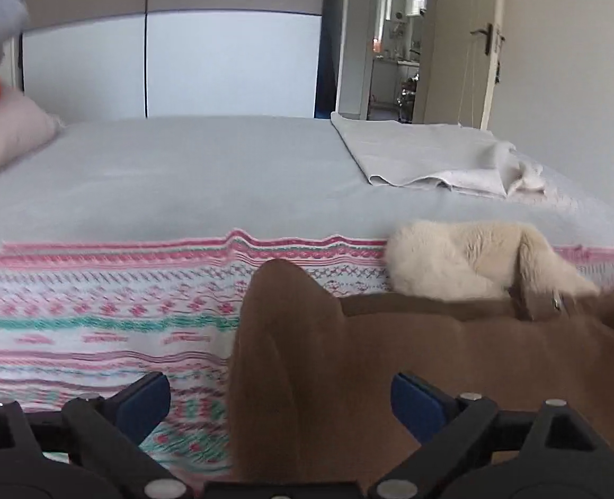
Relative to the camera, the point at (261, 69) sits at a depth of 178 cm.
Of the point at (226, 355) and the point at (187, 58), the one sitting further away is the point at (187, 58).
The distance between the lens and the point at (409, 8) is 374 cm.
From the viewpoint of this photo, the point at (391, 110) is 410 cm away.
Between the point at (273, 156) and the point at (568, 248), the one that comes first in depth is the point at (568, 248).
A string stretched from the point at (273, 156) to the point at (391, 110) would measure 371 cm.
